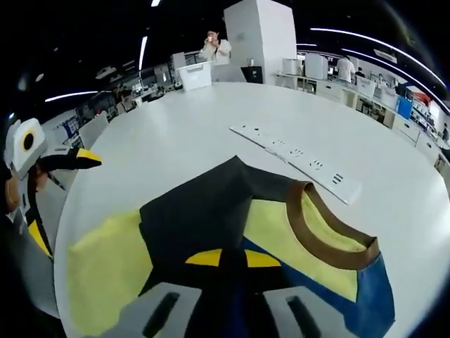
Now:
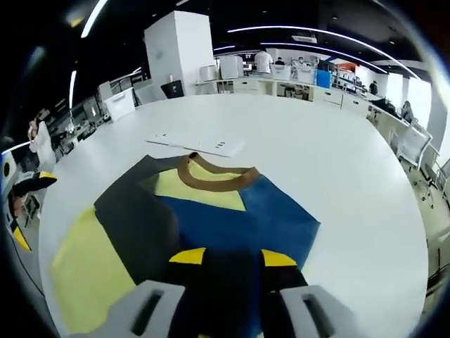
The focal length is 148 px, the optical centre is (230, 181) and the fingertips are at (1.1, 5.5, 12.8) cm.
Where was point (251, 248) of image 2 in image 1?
out of view
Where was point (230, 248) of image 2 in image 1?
out of view
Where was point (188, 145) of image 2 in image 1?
[295, 161]
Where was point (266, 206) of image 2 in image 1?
[372, 300]
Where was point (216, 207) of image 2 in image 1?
[329, 291]
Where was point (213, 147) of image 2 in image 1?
[330, 180]
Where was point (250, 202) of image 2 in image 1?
[363, 291]
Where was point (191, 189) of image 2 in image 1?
[304, 253]
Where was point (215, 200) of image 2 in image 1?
[331, 280]
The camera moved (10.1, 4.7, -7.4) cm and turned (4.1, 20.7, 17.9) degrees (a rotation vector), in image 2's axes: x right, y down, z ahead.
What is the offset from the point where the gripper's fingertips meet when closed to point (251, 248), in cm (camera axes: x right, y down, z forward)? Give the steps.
In image 1: out of view, so can't triangulate
Depth by eye ~ 13.5 cm
Right of the camera ~ 2.1 cm
Down from the camera ~ 6.6 cm
From the fingertips = (right, down, depth) - fingertips = (2.1, 6.6, 13.5) - (1.1, 5.5, 12.8) = (1.0, 1.1, 0.7) cm
Would the fingertips close on that exact spot? maybe
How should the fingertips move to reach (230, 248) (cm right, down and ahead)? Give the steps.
In image 1: out of view, so can't triangulate
Depth by eye ~ 13.7 cm
Right of the camera ~ 0.0 cm
Down from the camera ~ 6.6 cm
From the fingertips = (right, down, depth) - fingertips = (0.0, 6.6, 13.7) - (1.1, 5.5, 12.8) = (-1.1, 1.1, 0.9) cm
Would the fingertips close on that exact spot? maybe
